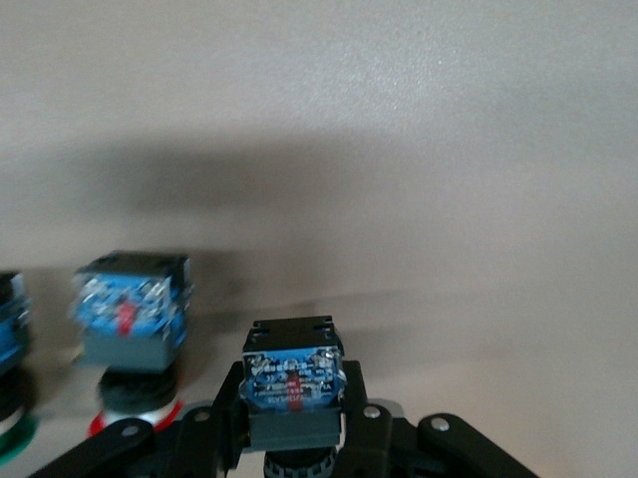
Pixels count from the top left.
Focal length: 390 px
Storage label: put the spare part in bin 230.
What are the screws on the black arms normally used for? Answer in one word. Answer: Fastening
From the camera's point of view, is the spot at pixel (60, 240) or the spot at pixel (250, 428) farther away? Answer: the spot at pixel (60, 240)
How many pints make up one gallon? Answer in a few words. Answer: Eight pints
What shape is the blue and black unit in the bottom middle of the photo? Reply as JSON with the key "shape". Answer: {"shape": "box"}
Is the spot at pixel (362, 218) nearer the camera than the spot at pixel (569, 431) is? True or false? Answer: true
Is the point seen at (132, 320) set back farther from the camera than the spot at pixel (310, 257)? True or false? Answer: false
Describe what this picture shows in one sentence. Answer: Blue and black box-like electronic units, one of them set between black arms with screws, stand along the lower left in front of a plain grey surface.
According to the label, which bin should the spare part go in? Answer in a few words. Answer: Bin 230
